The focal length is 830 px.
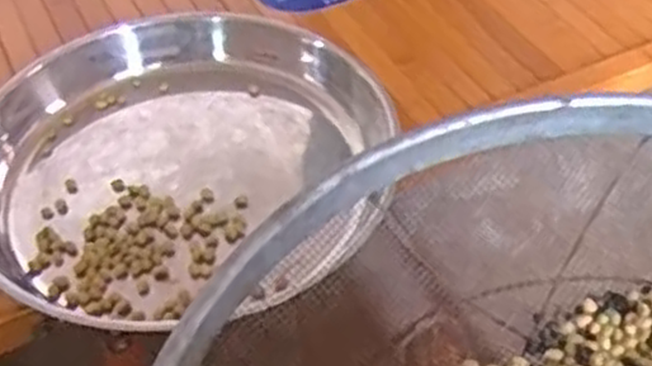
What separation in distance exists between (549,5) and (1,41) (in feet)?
1.793

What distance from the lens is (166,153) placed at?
0.706 meters

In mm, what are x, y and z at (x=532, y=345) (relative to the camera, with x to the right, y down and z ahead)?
(123, 97, 499)

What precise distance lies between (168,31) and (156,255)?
23.9cm

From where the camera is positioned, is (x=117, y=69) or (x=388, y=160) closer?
(x=388, y=160)

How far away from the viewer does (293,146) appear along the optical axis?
0.705 m

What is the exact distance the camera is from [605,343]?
486 millimetres

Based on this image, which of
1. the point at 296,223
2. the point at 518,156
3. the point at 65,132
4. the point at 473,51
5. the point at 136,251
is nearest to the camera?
the point at 296,223

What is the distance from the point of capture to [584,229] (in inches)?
20.94

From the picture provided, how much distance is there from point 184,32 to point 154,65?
0.051 metres

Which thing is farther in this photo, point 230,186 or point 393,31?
point 393,31

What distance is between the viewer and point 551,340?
1.634ft

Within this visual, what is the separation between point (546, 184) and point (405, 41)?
326 mm

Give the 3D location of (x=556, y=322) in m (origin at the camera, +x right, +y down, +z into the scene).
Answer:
(0.139, 0.084, 0.503)

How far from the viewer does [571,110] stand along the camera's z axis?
0.495m

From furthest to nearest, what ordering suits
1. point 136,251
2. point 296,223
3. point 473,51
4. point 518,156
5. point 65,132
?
point 473,51 → point 65,132 → point 136,251 → point 518,156 → point 296,223

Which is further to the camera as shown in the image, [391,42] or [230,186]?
[391,42]

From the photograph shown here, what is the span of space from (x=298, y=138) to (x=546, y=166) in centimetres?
25.2

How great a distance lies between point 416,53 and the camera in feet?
2.619

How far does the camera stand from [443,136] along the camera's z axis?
0.483 meters

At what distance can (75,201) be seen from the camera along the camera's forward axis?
663 mm

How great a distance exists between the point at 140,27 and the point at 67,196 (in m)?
0.178

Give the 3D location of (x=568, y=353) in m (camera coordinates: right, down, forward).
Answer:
(0.141, 0.099, 0.484)
